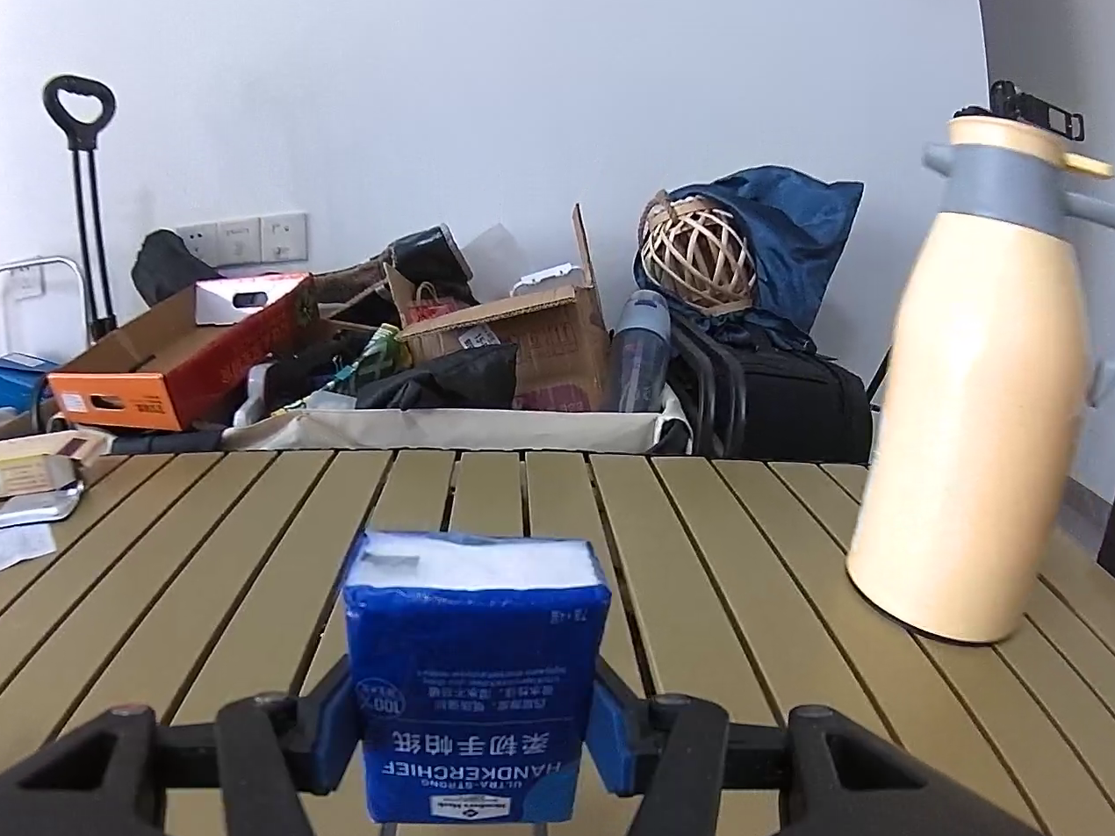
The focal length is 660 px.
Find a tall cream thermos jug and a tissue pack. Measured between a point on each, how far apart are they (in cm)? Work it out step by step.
Tall cream thermos jug: pixel (990, 386), depth ≈ 26.6 cm
Tissue pack: pixel (473, 640), depth ≈ 11.5 cm
Gap across the image ≈ 29.3 cm
Depth gap = 26.6 - 11.5 = 15.1 cm
Distance = sqrt(gap across the image^2 + depth gap^2) = sqrt(29.3^2 + 15.1^2) = 33.0 cm
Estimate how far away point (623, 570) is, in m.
0.420
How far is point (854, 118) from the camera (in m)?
0.899
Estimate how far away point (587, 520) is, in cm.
48.2
